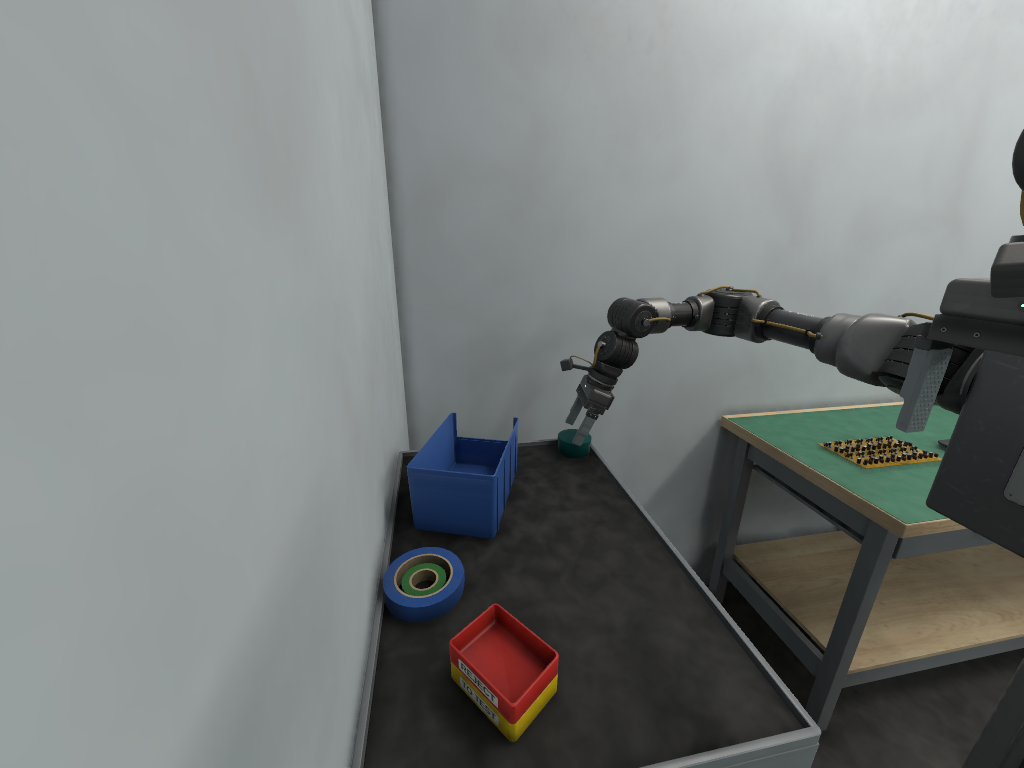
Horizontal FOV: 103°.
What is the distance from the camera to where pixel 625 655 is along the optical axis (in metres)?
0.497

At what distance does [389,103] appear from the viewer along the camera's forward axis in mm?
998

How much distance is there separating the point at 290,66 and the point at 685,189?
115.3 centimetres

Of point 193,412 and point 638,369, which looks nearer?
point 193,412

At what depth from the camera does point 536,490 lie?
828mm

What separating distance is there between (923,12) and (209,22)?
1.850m

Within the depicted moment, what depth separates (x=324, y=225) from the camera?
40.3cm

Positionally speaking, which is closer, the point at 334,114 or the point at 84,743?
the point at 84,743

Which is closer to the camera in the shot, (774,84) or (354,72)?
(354,72)

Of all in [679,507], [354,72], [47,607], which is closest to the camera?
[47,607]

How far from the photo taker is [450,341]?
3.980 ft

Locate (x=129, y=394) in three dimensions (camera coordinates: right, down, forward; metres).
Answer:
(-0.128, 0.004, 0.137)

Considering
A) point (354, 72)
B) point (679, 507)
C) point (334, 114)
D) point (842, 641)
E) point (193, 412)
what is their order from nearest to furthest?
1. point (193, 412)
2. point (334, 114)
3. point (354, 72)
4. point (842, 641)
5. point (679, 507)

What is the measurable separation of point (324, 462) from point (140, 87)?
274mm

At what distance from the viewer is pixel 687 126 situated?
1143mm

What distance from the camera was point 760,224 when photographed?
1276 millimetres

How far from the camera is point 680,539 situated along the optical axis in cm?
164.2

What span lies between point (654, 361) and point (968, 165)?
1209 millimetres

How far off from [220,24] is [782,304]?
158.3 centimetres

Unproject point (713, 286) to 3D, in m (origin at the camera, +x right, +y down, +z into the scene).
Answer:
(0.646, -0.313, 1.314)

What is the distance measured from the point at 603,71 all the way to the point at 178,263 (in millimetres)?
1232

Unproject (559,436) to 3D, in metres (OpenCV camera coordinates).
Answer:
(0.112, 0.124, 0.970)

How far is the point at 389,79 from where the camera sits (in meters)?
0.983
